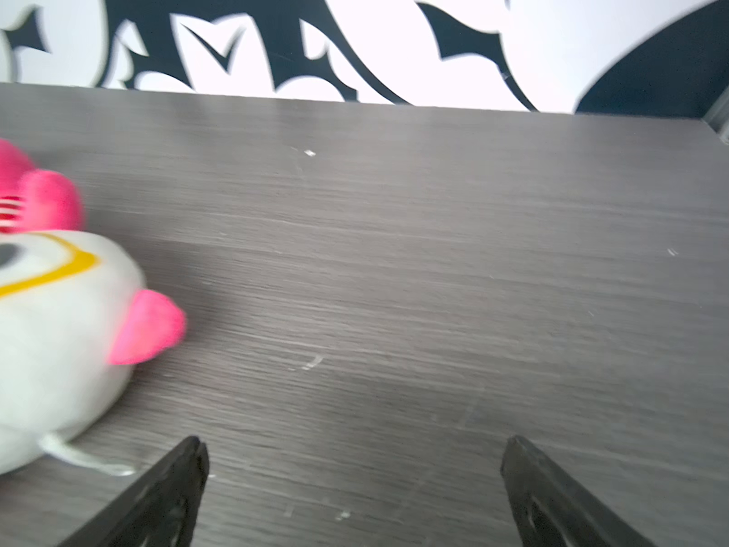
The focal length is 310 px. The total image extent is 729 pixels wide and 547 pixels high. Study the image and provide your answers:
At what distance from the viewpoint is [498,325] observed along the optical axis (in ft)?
0.628

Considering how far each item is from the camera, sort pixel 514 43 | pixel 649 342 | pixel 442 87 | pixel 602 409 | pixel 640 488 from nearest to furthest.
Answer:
pixel 640 488 → pixel 602 409 → pixel 649 342 → pixel 514 43 → pixel 442 87

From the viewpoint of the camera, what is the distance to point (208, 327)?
19.7cm

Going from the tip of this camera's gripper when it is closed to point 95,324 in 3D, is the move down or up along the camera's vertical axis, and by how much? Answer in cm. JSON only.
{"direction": "up", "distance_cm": 3.0}

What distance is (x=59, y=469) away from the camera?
0.495ft

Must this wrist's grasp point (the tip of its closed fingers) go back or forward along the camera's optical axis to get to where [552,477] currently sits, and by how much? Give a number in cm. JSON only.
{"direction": "back", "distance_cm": 2.8}

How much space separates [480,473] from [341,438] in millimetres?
69

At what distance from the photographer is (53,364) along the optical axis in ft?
0.393

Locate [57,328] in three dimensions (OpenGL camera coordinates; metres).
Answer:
(-0.125, -0.021, -0.123)

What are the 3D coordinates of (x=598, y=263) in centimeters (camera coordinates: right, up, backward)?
(16.6, 0.6, -21.9)

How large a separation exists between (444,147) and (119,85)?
473 millimetres

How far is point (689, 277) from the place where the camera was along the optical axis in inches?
8.27

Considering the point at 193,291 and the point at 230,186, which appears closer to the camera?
the point at 193,291

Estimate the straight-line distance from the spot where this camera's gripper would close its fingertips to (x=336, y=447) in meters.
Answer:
0.068

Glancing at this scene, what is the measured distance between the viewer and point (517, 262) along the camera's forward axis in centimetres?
22.1

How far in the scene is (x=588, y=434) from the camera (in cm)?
15.4

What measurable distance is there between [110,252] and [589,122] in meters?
0.437

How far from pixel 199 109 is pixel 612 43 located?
47.1cm

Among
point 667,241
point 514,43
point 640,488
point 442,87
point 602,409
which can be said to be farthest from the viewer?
point 442,87

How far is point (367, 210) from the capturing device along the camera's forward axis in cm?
25.9

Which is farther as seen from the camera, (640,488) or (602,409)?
(602,409)

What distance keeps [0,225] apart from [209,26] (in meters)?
0.321

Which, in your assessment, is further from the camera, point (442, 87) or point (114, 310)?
point (442, 87)

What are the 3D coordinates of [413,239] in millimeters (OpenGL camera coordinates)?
(38, 25, -238)

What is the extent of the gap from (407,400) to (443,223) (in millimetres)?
137

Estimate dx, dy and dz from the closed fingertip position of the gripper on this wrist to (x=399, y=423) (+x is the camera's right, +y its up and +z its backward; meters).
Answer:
(0.019, -0.022, -0.065)

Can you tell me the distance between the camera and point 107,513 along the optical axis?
5.9 centimetres
